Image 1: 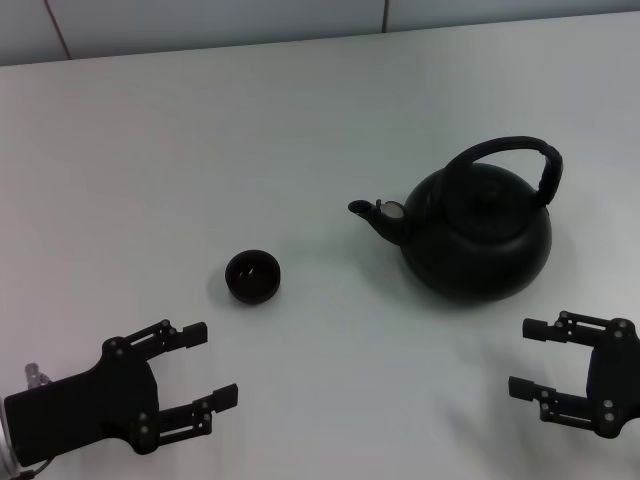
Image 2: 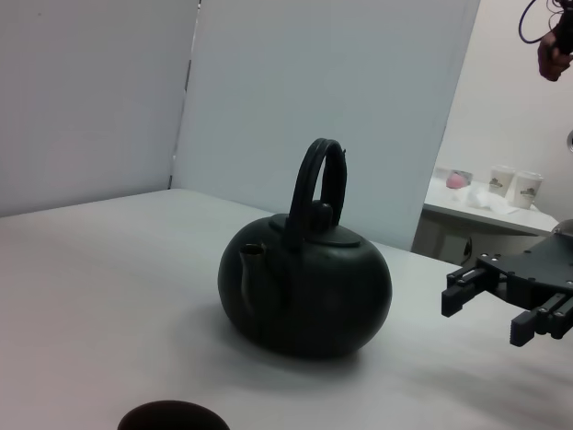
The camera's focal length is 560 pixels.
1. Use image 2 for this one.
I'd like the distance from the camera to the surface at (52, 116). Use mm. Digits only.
623
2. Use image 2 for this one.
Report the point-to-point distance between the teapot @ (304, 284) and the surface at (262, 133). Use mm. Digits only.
525
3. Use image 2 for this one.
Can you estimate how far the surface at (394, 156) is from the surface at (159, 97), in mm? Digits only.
352
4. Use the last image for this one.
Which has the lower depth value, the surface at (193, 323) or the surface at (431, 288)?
surface at (193, 323)
